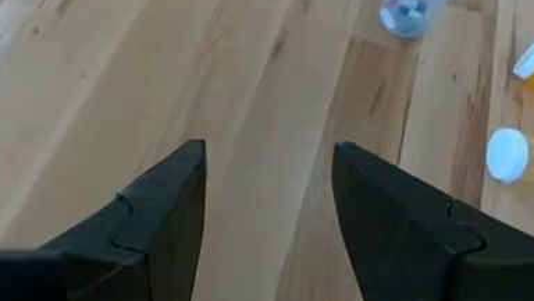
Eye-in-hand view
How far is it, along the gripper's heading, from the fingertips to the white cap @ (x=506, y=145) in cm?
=> 10.9 cm
I need to line up with the white cap @ (x=506, y=145). How far sideways in cm?
=> right: 12.8 cm
